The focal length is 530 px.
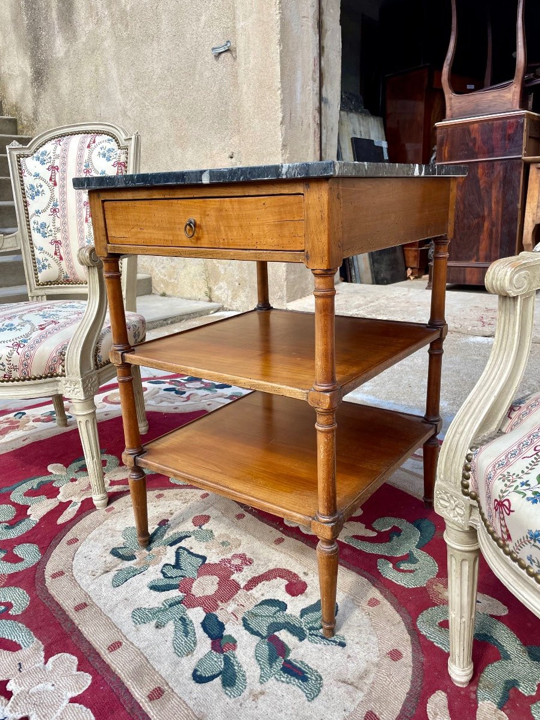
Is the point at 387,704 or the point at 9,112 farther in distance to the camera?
the point at 9,112

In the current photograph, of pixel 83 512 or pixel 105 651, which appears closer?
pixel 105 651

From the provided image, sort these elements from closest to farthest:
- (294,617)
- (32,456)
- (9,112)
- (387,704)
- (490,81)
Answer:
(387,704) → (294,617) → (32,456) → (490,81) → (9,112)

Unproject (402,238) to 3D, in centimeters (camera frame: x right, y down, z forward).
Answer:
(28, -25, 111)

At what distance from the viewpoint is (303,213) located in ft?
2.89

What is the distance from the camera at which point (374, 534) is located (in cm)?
137

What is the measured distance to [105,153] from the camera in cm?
174

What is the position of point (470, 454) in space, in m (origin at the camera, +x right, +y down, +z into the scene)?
(0.31, 0.15, 0.83)

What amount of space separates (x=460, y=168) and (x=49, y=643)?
1.35m

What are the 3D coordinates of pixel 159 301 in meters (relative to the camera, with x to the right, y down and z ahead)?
(-0.81, -0.43, 3.94)

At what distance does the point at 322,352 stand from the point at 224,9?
9.84 ft

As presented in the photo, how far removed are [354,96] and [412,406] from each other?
3566 mm

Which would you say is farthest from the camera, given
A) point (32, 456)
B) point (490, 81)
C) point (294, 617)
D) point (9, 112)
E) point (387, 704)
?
point (9, 112)

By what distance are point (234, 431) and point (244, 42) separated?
2564 mm

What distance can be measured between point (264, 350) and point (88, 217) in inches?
34.8

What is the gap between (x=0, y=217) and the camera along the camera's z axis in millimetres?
3963

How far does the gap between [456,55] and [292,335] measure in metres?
4.80

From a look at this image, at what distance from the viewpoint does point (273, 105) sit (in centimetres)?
299

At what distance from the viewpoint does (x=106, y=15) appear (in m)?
3.84

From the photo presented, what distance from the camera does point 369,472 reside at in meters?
1.19

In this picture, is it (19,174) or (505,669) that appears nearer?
(505,669)

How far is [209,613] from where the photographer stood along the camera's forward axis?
1133 millimetres

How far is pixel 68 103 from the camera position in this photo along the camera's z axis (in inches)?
174
